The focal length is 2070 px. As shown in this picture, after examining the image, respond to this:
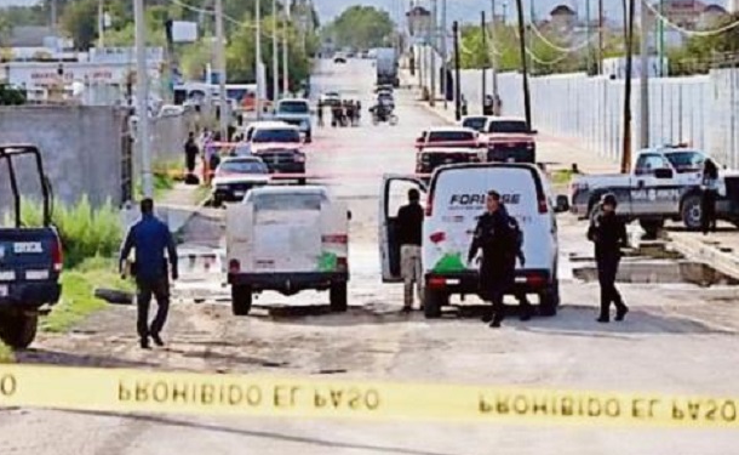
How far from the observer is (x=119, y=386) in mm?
13398

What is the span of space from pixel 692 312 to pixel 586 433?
13.2m

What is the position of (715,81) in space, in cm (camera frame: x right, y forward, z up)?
(968, 5806, 407)

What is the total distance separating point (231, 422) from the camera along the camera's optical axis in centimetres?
1653

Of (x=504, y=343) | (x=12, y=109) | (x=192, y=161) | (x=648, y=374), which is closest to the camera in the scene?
(x=648, y=374)

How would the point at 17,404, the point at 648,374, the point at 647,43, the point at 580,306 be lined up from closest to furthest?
the point at 17,404 → the point at 648,374 → the point at 580,306 → the point at 647,43

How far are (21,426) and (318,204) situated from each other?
12826mm

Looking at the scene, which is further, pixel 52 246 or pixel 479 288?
pixel 479 288

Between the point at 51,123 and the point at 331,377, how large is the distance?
29.3 meters

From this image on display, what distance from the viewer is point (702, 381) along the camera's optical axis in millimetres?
19019

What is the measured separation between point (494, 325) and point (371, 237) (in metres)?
21.9

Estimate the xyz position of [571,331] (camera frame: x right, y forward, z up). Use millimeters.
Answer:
(2421, 24921, -1250)

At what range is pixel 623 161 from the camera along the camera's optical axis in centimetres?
6495

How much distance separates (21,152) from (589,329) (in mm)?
7156

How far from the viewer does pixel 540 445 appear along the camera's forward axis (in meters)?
15.0

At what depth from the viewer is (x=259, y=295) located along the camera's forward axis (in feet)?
107

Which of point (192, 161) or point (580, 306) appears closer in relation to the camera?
point (580, 306)

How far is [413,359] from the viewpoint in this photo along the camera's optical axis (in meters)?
21.6

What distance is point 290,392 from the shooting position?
12848 mm

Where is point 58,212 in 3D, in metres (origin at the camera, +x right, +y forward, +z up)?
(-5.86, 39.10, 0.27)

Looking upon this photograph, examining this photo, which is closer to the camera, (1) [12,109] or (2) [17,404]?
(2) [17,404]

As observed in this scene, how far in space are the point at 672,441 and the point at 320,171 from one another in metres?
55.1

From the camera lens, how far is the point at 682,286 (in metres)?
34.7
